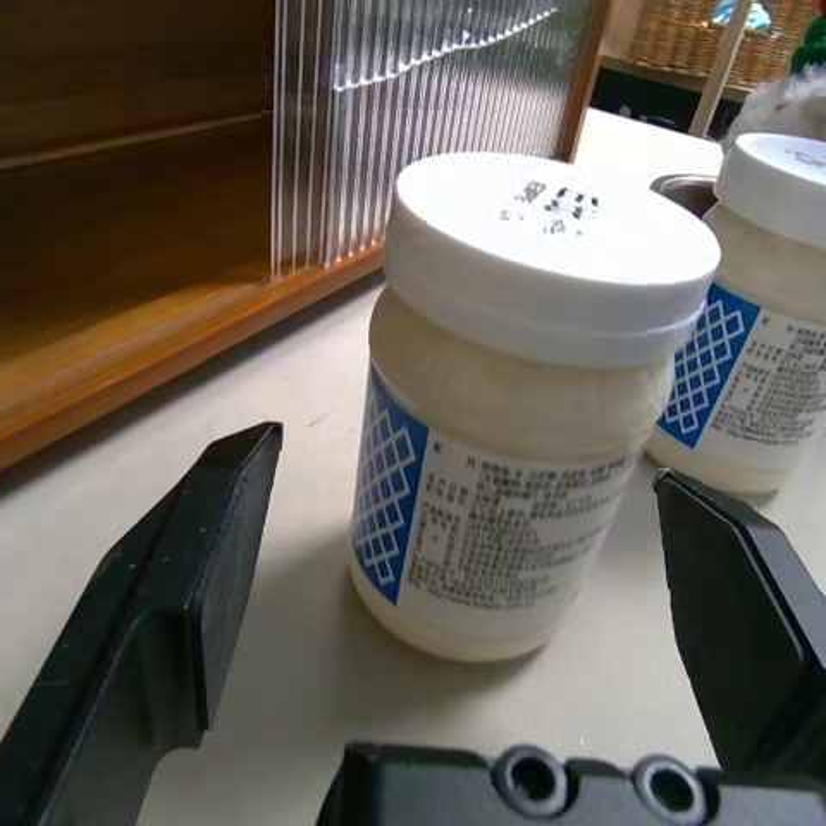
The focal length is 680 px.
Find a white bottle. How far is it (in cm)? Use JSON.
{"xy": [542, 296], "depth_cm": 10.1}
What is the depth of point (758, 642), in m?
0.08
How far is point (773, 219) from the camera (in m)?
0.17
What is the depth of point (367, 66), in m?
0.22
